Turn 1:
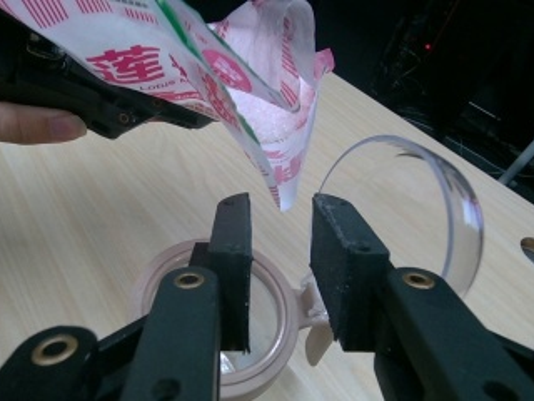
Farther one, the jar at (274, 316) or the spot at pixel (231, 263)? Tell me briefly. The jar at (274, 316), it's more distant.
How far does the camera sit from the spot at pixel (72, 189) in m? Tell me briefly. It's about 0.314 metres away.
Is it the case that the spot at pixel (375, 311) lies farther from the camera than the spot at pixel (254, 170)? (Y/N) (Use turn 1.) N
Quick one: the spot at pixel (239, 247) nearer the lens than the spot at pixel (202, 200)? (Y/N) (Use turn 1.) Y
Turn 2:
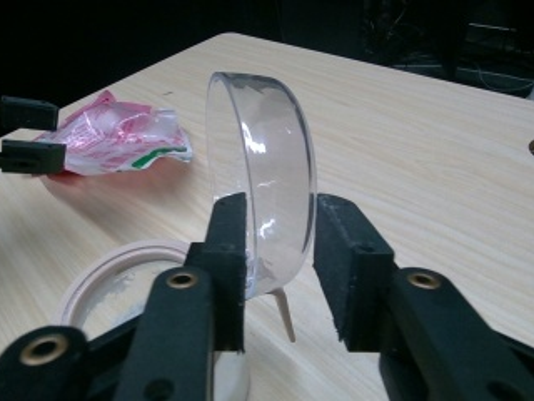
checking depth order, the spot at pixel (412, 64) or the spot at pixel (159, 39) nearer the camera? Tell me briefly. The spot at pixel (159, 39), it seems.
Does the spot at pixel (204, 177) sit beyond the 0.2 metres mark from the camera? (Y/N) Y
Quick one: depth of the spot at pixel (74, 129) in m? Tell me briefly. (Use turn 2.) Maybe 0.377 metres.
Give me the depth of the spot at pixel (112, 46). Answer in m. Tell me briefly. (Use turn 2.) It's 1.173 metres away.
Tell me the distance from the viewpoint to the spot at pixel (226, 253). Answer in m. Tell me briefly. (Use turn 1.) Depth: 0.075 metres.
